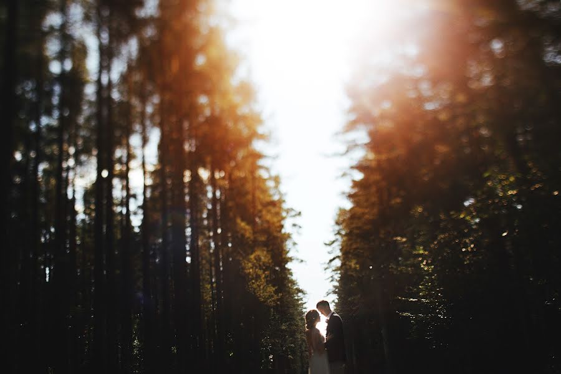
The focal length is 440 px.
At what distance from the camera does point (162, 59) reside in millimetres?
12805

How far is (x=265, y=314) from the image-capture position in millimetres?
31469

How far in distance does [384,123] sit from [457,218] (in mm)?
3615

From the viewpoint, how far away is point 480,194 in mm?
11523

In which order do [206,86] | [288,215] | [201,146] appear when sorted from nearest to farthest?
[206,86], [201,146], [288,215]

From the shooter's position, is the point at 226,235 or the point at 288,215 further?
the point at 288,215

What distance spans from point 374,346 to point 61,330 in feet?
108

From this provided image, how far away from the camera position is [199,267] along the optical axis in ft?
65.7

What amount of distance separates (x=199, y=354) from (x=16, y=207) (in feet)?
31.0

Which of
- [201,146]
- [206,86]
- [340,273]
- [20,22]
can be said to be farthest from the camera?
[340,273]

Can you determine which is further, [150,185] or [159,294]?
[159,294]

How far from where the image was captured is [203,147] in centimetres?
1680

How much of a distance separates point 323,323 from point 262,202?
18087mm

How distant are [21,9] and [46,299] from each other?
1657cm

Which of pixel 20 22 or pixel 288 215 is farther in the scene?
pixel 288 215

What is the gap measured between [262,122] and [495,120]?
1398cm

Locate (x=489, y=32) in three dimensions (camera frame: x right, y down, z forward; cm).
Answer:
(407, -301, 853)

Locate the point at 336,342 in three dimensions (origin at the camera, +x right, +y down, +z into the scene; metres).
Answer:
(0.97, 2.67, 7.53)

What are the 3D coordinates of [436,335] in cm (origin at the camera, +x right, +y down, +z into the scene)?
(728, 693, 2045)

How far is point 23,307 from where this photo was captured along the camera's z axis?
14508 millimetres

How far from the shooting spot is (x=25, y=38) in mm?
9242

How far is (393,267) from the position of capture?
87.9 feet

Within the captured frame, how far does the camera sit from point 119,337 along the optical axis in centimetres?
2025
